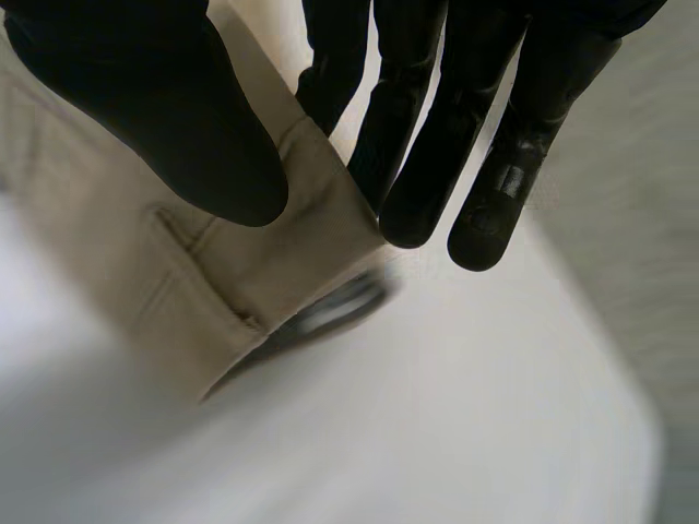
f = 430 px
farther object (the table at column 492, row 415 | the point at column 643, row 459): The point at column 643, row 459
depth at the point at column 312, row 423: 33 centimeters
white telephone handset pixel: No white telephone handset in view
